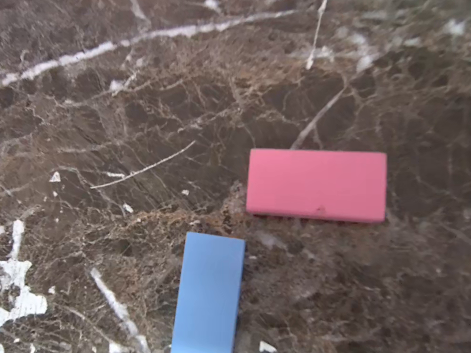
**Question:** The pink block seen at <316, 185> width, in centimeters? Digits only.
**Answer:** 3.0

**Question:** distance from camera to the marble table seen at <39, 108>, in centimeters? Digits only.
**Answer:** 20.2

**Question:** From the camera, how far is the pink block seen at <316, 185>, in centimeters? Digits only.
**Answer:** 14.7

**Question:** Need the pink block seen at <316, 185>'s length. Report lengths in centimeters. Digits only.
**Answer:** 6.1

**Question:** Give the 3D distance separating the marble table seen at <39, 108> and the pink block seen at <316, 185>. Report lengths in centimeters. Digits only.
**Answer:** 17.2

